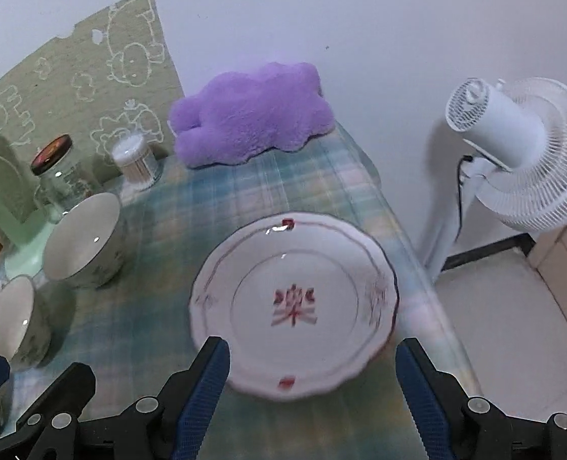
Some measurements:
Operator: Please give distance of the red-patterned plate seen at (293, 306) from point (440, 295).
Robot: 90.5 centimetres.
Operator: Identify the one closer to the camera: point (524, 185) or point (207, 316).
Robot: Point (207, 316).
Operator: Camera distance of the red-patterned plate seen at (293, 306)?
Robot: 26.9 centimetres.
